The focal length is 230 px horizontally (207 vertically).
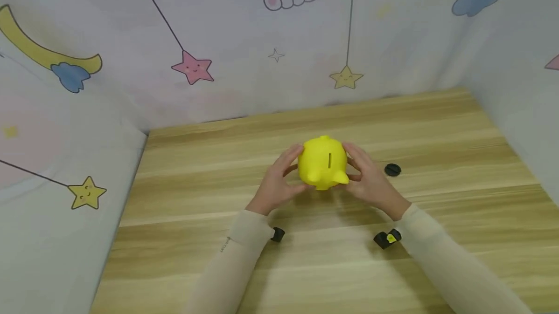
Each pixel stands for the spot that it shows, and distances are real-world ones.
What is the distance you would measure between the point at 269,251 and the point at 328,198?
0.619 ft

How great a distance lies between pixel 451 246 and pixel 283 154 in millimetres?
329

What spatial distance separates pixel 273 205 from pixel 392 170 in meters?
0.325

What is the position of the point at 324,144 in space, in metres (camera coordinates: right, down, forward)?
(0.087, -0.026, 0.442)

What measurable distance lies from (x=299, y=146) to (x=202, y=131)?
1.262 feet

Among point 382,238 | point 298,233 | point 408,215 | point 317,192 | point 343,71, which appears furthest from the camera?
point 343,71

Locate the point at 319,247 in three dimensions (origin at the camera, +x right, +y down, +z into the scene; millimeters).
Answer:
(86, 213, 482)

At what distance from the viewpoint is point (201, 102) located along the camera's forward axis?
677 millimetres

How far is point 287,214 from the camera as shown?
53.3 centimetres

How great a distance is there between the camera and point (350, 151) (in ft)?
1.427

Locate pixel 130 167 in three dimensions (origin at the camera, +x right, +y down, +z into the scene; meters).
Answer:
(-0.428, 0.033, 0.661)

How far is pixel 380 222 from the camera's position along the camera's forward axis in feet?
1.642

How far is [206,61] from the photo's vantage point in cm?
58.0

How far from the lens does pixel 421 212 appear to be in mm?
377

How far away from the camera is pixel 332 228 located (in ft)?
1.637

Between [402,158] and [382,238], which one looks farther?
[402,158]

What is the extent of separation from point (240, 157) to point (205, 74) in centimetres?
25.9

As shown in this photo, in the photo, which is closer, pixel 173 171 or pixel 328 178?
pixel 328 178

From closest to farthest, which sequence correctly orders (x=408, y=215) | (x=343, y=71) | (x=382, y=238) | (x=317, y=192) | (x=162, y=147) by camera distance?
1. (x=408, y=215)
2. (x=382, y=238)
3. (x=317, y=192)
4. (x=343, y=71)
5. (x=162, y=147)

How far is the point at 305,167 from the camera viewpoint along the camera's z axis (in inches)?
17.25

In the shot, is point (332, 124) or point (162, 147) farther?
point (162, 147)

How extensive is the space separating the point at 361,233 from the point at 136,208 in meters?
0.568

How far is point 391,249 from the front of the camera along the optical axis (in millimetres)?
471
